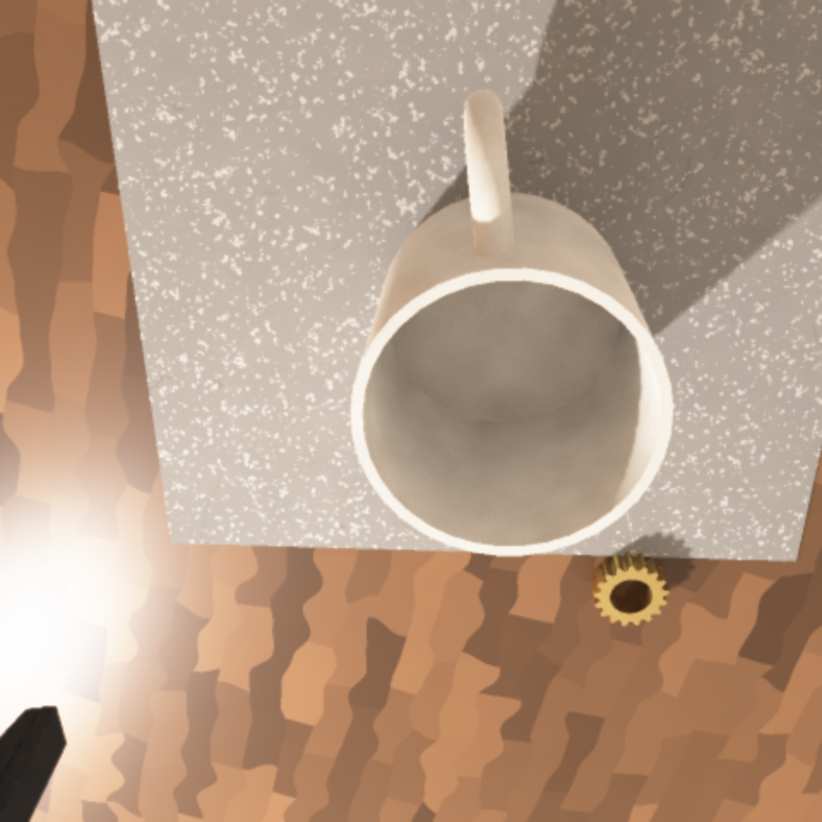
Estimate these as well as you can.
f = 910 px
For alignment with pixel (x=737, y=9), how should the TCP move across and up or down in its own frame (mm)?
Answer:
You'd go 80 millimeters right and 78 millimeters up.
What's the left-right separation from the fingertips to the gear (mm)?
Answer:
Should be 68 millimeters right.
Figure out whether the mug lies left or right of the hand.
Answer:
That's right.
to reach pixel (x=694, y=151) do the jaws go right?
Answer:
yes
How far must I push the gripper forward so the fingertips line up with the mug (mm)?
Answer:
193 millimeters in the pointing direction.
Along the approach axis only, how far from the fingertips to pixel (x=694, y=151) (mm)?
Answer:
198 millimeters or so.
